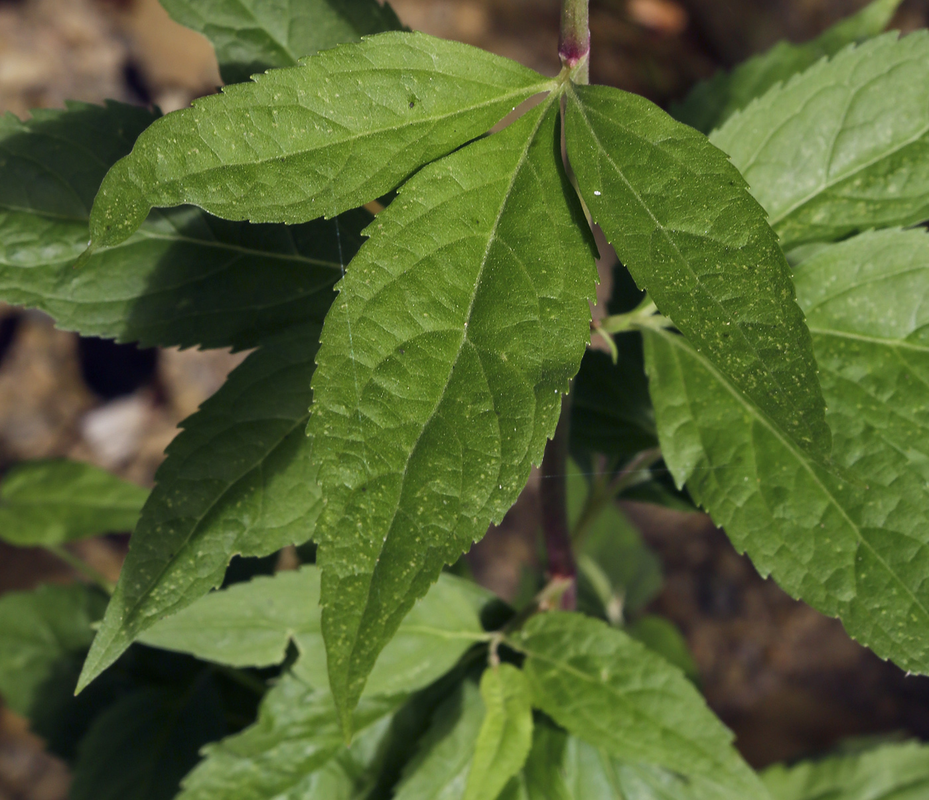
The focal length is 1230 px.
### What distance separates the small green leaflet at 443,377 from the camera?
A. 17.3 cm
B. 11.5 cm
A.

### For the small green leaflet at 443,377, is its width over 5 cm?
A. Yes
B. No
B.

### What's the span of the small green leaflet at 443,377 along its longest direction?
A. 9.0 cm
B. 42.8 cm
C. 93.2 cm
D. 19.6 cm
A.

